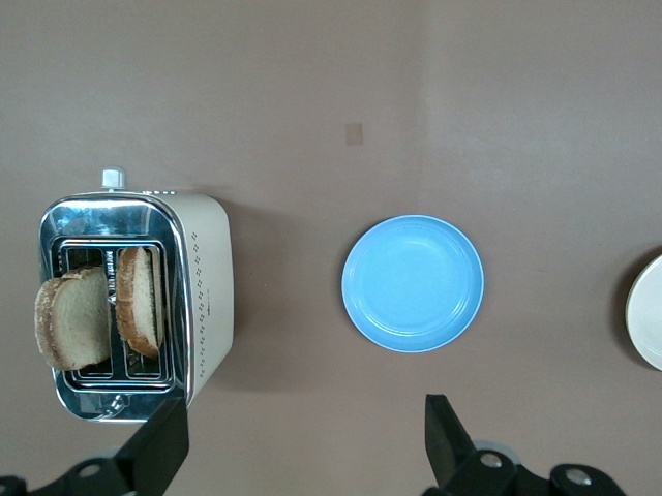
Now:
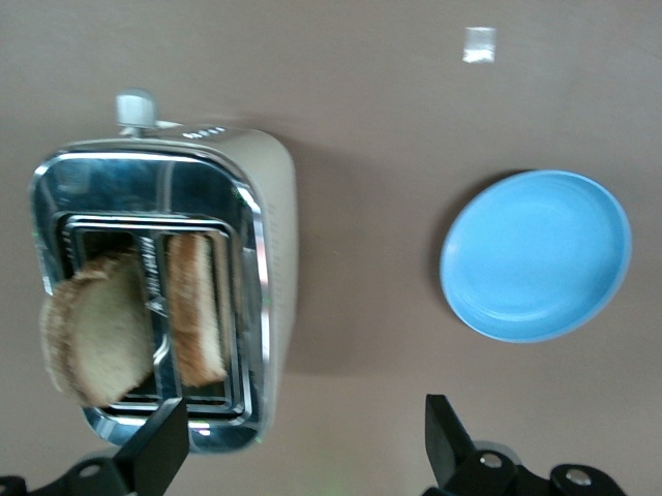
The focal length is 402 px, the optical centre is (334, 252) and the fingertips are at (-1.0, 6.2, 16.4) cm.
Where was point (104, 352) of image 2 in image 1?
[74, 329]
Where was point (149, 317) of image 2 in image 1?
[109, 312]
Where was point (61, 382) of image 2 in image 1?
[43, 344]
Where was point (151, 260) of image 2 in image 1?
[111, 267]
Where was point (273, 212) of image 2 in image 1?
[194, 237]
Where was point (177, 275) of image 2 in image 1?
[122, 267]
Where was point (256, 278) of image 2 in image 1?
[178, 277]
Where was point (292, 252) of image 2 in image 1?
[226, 279]
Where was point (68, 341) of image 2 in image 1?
[51, 312]
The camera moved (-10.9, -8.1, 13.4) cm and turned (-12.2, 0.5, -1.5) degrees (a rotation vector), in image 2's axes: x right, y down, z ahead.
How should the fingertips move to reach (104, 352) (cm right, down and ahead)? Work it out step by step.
In image 1: (74, 329)
Lens distortion: small
With the camera's turn undone = (74, 329) rotated by (12.2, -0.5, 1.5) degrees = (72, 236)
Parallax in y = 236 - 352 = -116 px
Pixels from centre = 236 - 252 = -16 px
Depth = (focal length * move down - pixels from centre * move ahead) / parallax = (402 * (-8.1) - (-16) * 13.4) / (-116) = (-3256.2 - (-214.4)) / (-116) = -3041.8 / (-116) = 26.2 cm
Right of the camera ≈ -15.1 cm
Down from the camera ≈ 6.6 cm
Offset = (right, down, depth) - fingertips = (-15.1, 6.6, 26.2) - (-1.0, 6.2, 16.4) = (-14.1, 0.4, 9.8) cm
Between the fingers? no
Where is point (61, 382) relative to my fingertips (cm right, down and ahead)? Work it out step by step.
In image 1: (43, 344)
Lens distortion: small
With the camera's turn undone = (43, 344) rotated by (12.2, -0.5, 1.5) degrees = (43, 250)
Parallax in y = 250 - 382 = -132 px
Pixels from centre = 250 - 252 = -2 px
Depth = (focal length * move down - pixels from centre * move ahead) / parallax = (402 * (-8.1) - (-2) * 13.4) / (-132) = (-3256.2 - (-26.8)) / (-132) = -3229.4 / (-132) = 24.5 cm
Right of the camera ≈ -16.8 cm
Down from the camera ≈ 8.0 cm
Offset = (right, down, depth) - fingertips = (-16.8, 8.0, 24.5) - (-1.0, 6.2, 16.4) = (-15.8, 1.8, 8.1) cm
Between the fingers? no
